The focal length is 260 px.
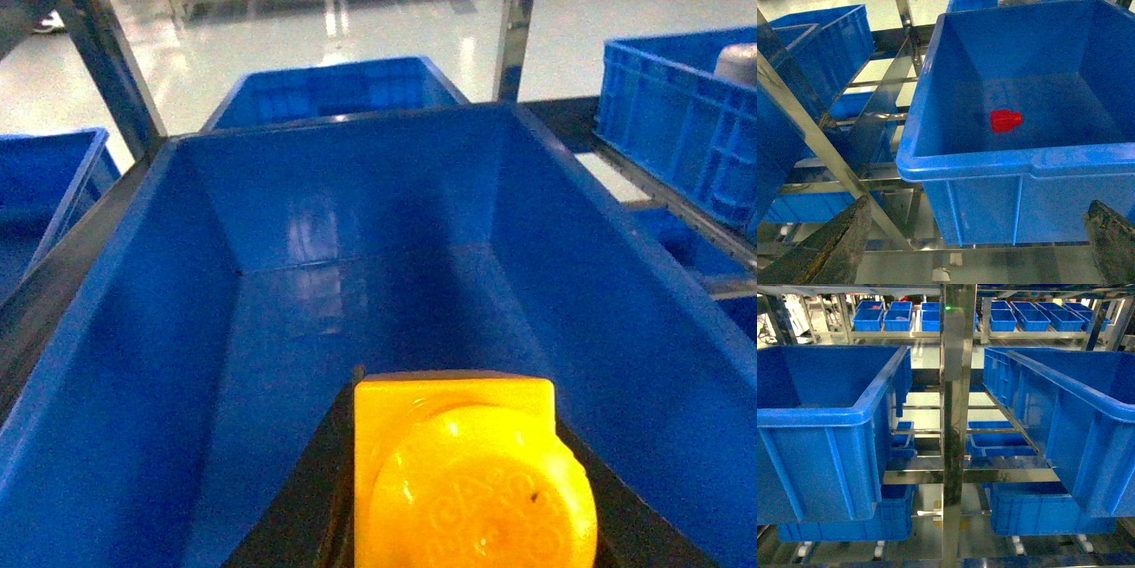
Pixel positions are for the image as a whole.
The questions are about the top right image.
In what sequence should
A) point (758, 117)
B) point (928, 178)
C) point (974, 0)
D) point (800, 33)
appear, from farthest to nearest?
1. point (974, 0)
2. point (800, 33)
3. point (758, 117)
4. point (928, 178)

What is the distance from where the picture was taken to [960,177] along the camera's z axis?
22.0 cm

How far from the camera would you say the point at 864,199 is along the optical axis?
0.314 ft

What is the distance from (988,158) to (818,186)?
1.234ft

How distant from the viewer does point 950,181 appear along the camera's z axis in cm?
23.6

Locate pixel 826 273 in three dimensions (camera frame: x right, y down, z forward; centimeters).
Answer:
(-3.3, 3.6, 7.1)

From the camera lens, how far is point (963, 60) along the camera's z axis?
0.635 meters

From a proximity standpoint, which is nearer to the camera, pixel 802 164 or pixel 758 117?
pixel 758 117

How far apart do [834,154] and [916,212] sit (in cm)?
49.6

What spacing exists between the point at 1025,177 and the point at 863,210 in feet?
0.550

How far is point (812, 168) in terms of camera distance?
1.614 feet

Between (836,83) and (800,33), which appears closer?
(800,33)

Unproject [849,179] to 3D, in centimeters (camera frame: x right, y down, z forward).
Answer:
(-16.8, 6.5, 45.4)

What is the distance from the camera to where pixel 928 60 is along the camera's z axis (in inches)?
15.70

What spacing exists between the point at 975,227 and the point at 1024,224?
5.7 centimetres

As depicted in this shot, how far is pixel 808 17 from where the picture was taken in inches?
39.60

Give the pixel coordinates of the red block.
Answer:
(1005, 119)

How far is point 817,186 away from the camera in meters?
0.474
